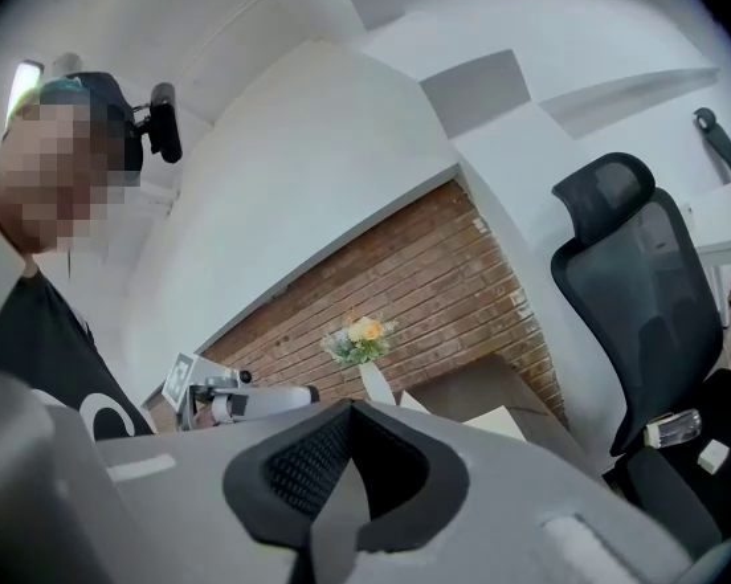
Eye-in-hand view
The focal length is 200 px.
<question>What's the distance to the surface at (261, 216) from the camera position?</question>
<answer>Estimated at 34.6 inches.</answer>
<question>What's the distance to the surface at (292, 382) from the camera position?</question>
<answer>Estimated at 38.2 inches.</answer>
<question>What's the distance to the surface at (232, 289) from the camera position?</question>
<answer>Estimated at 37.1 inches.</answer>
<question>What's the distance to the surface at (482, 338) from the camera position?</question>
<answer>Estimated at 27.1 inches.</answer>
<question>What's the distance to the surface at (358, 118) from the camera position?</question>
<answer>Estimated at 28.3 inches.</answer>
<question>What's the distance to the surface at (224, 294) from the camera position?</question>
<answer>Estimated at 38.0 inches.</answer>
